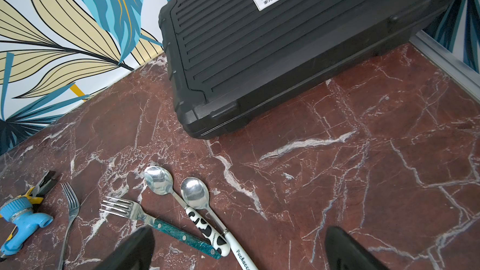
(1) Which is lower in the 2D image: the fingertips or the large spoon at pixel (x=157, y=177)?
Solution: the fingertips
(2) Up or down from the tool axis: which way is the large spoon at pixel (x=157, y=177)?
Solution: down
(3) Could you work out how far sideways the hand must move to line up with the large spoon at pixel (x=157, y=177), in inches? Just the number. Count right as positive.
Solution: -5.0
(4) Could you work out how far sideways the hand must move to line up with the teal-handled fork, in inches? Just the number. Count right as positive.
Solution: -7.9
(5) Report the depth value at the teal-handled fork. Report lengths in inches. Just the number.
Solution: 12.5
